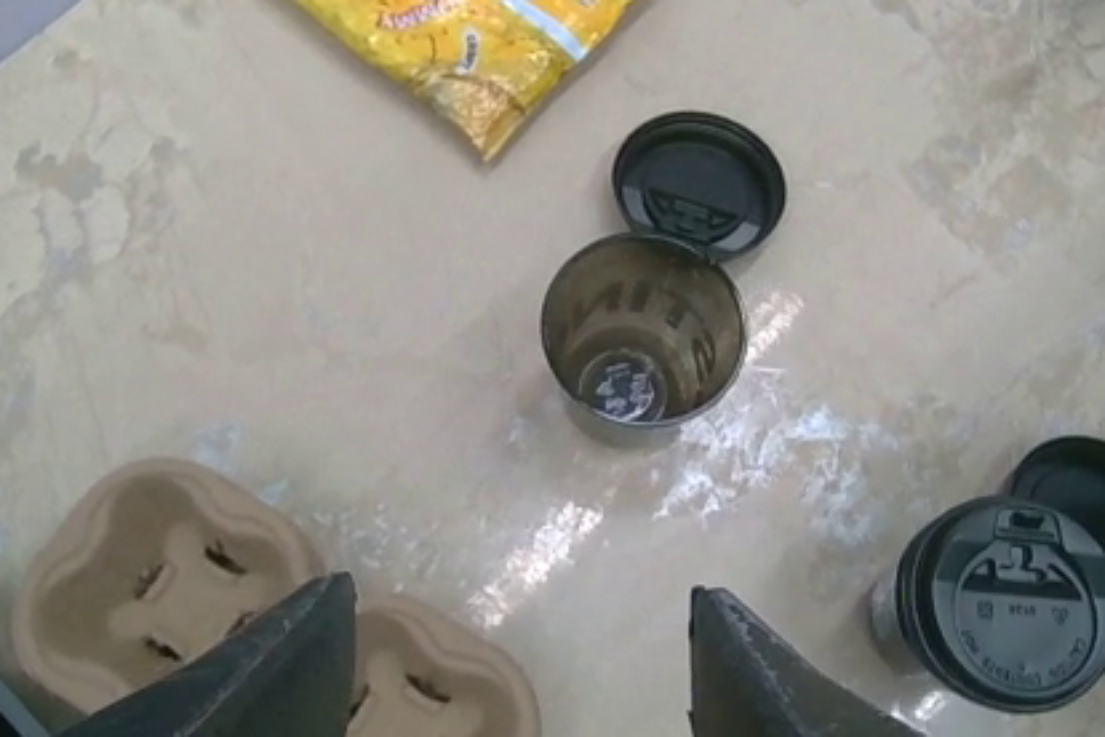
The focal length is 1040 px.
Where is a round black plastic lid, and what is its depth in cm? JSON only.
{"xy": [697, 180], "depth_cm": 56.2}
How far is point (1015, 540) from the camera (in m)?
0.418
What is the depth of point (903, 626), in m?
0.420
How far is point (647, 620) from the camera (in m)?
0.507
